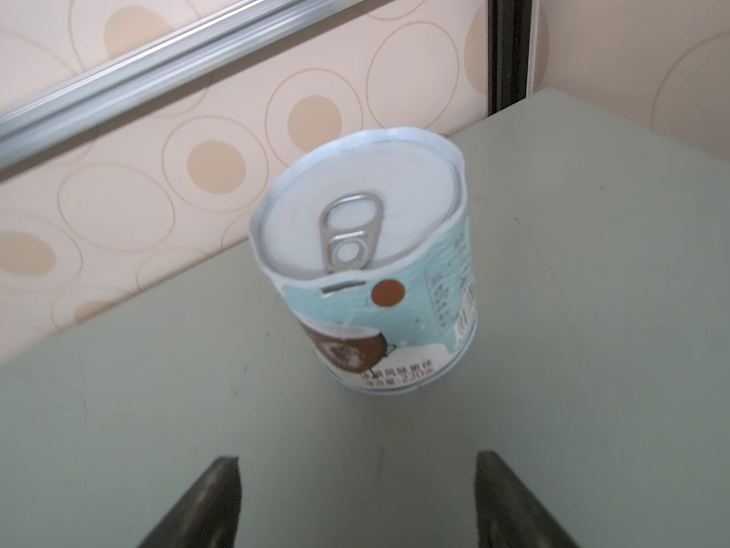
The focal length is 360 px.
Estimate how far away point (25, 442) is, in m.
0.17
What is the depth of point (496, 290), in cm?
15.3
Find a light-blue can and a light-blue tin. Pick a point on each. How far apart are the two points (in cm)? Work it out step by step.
Light-blue can: pixel (359, 224), depth ≈ 11.1 cm
Light-blue tin: pixel (387, 320), depth ≈ 10.6 cm
Offset in the image plane ≈ 2.8 cm
Depth offset = 11.1 - 10.6 = 0.5 cm
Distance = sqrt(offset in the image plane^2 + depth offset^2) = sqrt(2.8^2 + 0.5^2) = 2.8 cm
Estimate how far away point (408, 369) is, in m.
0.13
